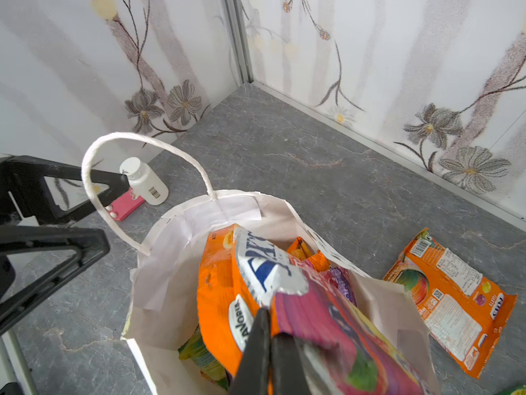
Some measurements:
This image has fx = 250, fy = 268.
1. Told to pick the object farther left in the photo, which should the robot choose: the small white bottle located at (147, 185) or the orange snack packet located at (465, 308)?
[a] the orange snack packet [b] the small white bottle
b
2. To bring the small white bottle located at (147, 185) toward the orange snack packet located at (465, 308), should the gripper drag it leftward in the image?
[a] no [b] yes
a
